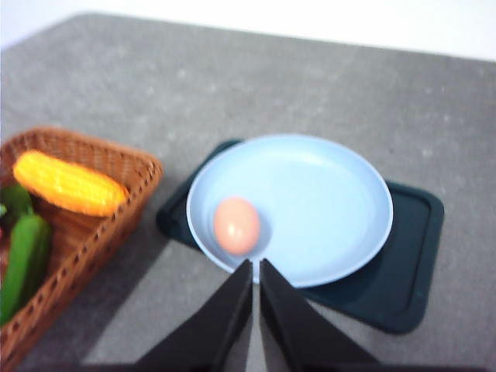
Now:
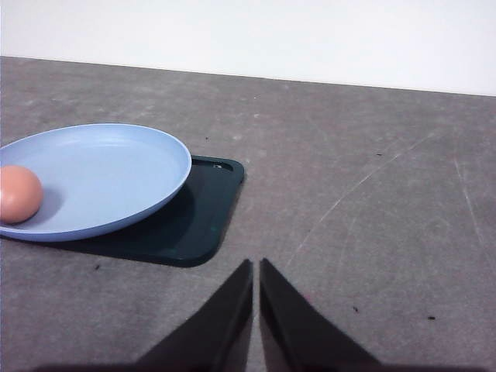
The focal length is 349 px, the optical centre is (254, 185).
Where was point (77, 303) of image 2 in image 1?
hidden
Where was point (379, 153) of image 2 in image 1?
out of view
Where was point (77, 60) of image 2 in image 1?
[245, 28]
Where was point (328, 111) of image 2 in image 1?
out of view
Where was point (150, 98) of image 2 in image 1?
[324, 87]
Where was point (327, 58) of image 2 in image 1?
out of view
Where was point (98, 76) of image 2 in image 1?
[268, 52]
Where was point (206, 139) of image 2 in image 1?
[391, 152]
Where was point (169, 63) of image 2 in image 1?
[339, 35]
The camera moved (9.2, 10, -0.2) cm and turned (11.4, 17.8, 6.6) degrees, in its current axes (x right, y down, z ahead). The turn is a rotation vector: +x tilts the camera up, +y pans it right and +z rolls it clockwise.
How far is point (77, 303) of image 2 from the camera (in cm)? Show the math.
Same point in image 1: hidden, so can't triangulate
Estimated depth ≈ 24.3 cm
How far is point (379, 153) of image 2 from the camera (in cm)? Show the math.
Same point in image 1: out of view, so can't triangulate
Estimated depth ≈ 45.4 cm
